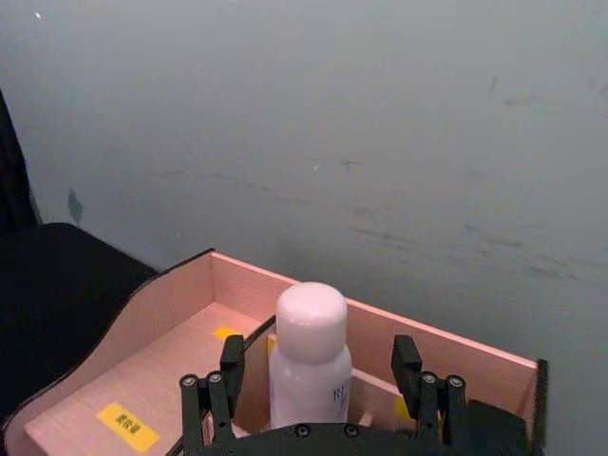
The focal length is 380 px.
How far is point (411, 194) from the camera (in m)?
0.303
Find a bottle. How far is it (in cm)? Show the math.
Location: (311, 365)
Edge pixels: (270, 355), (349, 353)
Size in the image = sqrt((349 - 270)^2 + (355 - 353)^2) = 79 px
Real size ≈ 4.1 cm
Depth = focal length * real size / size in the image = 380 * 4.1 / 79 = 19.7 cm
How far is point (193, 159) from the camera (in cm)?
45.9
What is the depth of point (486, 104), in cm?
25.0
